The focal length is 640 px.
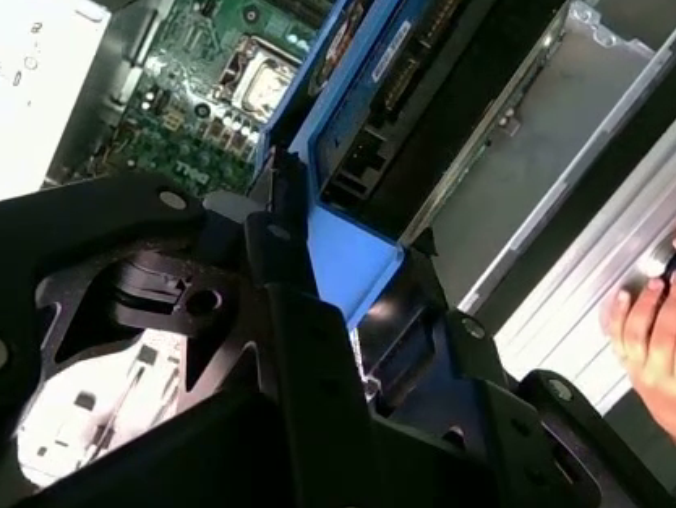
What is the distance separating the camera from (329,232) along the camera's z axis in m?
0.138

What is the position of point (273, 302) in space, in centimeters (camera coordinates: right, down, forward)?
(-0.9, 0.7, 9.2)

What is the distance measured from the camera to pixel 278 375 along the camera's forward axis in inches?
3.18

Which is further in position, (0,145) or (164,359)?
(164,359)

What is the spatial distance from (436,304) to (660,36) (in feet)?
0.890

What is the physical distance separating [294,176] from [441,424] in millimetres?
67

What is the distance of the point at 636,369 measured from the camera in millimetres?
566

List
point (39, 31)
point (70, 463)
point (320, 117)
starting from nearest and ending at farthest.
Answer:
point (320, 117) → point (39, 31) → point (70, 463)

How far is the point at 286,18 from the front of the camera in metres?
0.431

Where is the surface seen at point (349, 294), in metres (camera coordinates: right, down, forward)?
(0.002, 0.009, 0.145)

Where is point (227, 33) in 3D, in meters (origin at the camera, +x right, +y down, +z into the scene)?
(-0.075, -0.150, 0.433)

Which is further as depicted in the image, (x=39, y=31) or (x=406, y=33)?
(x=39, y=31)

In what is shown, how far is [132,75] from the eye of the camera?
1.446 feet

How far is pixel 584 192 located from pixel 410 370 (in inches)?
9.58

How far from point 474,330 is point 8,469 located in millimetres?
88

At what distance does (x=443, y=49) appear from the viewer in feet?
0.439

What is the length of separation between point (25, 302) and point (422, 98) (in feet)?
0.306

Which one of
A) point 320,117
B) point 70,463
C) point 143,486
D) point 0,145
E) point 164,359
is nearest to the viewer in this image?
point 143,486

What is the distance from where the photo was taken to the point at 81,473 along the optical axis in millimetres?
64

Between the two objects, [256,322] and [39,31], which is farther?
[39,31]

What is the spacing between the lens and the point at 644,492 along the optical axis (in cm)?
10.3

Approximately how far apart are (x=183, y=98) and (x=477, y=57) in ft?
1.152

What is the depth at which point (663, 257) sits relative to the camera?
1.801 feet
